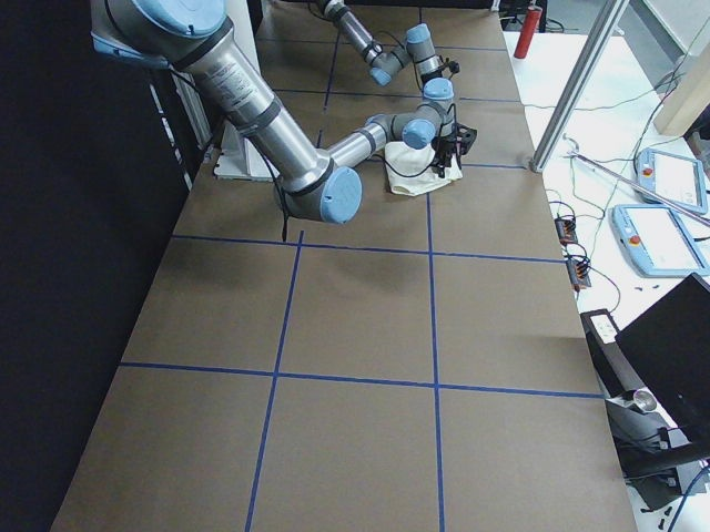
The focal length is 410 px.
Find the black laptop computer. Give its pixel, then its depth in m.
(667, 347), 0.876 m
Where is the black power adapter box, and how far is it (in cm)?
(617, 375), 106.7 cm
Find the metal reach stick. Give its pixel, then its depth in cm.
(630, 181), 153.0 cm
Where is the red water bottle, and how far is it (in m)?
(528, 30), 1.950 m
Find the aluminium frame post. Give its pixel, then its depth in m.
(609, 19), 1.019 m
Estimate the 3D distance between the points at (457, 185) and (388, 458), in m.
0.892
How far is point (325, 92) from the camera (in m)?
1.706
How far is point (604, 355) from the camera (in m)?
1.091
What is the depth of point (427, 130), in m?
1.048
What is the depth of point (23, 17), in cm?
71.7
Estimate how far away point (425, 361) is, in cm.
103.7
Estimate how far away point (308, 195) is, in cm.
79.8
